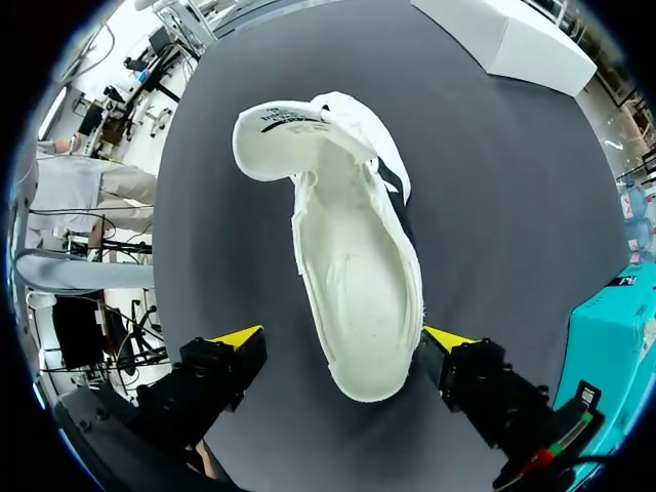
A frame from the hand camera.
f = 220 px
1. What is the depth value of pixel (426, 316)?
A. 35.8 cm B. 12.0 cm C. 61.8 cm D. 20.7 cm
D
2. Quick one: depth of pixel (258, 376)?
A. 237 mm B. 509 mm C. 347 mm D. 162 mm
A
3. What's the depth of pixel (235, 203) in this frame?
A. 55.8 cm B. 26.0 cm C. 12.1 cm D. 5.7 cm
B
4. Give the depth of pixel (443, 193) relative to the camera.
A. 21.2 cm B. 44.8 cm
A
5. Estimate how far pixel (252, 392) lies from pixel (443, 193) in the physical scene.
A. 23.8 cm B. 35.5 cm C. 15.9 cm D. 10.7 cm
B
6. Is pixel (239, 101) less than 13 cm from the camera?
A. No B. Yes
A
